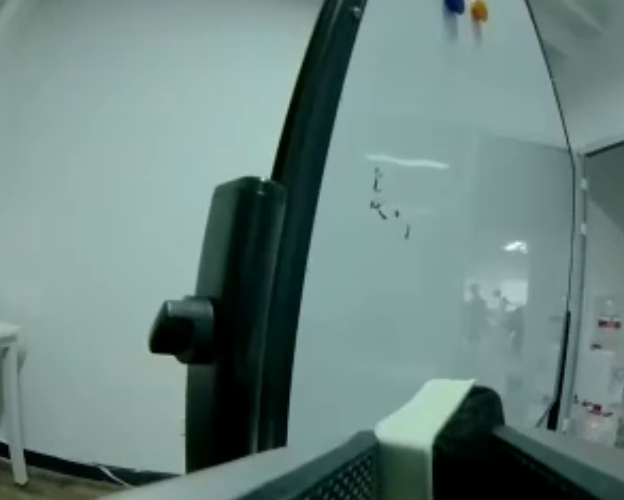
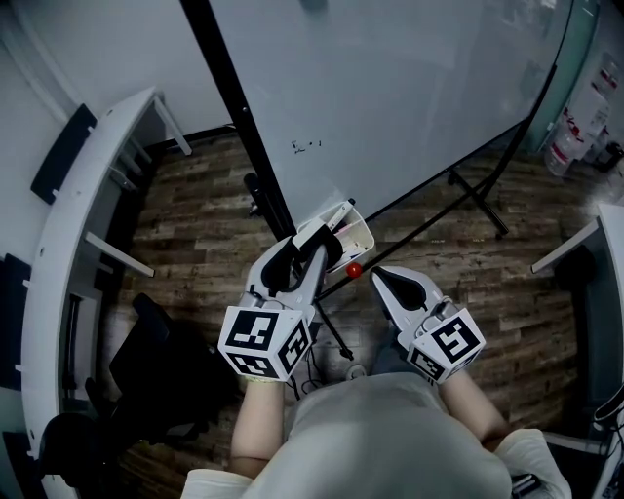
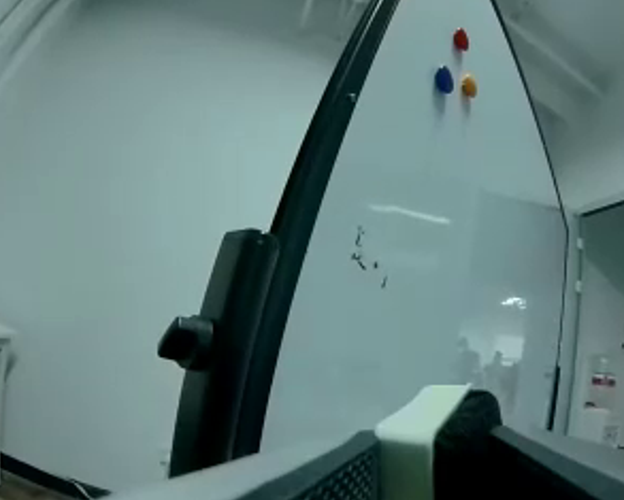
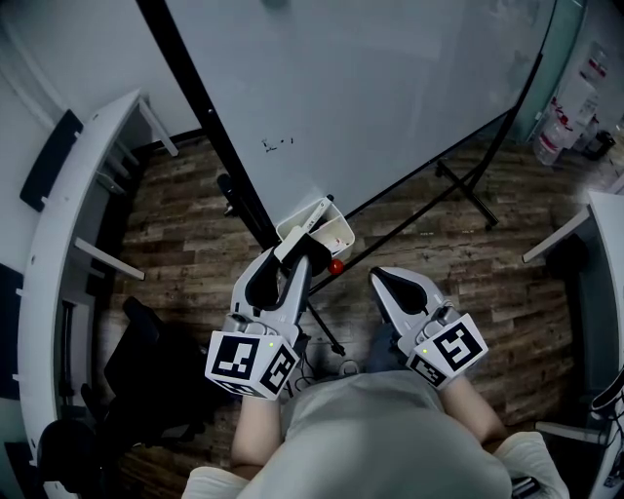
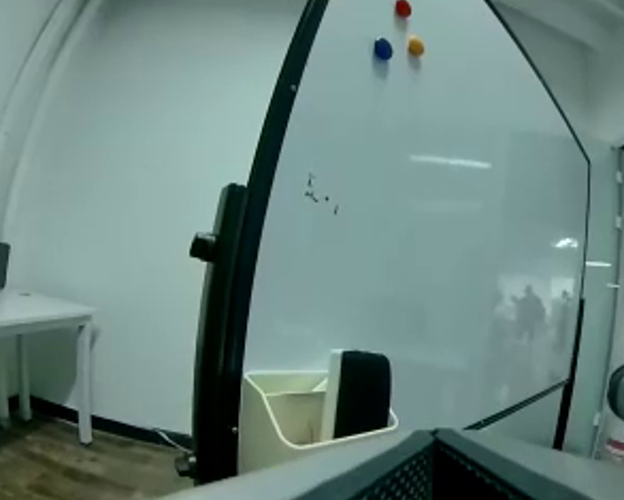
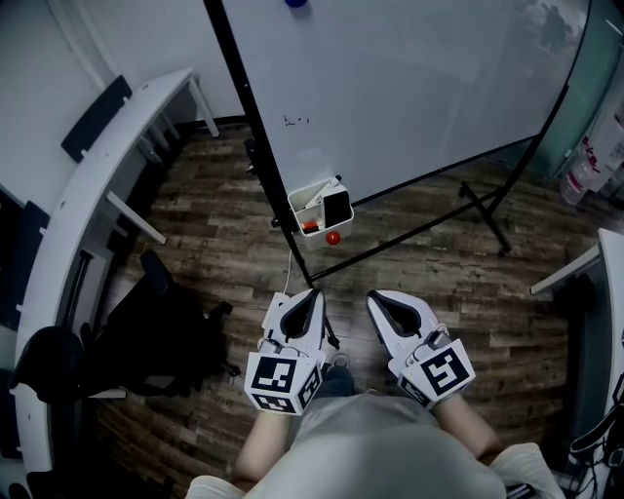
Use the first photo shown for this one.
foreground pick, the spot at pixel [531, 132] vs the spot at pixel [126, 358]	The spot at pixel [531, 132].
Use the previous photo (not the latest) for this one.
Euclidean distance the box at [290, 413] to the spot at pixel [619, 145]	262.7 centimetres.
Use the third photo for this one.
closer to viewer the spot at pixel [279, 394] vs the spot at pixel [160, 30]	The spot at pixel [279, 394].
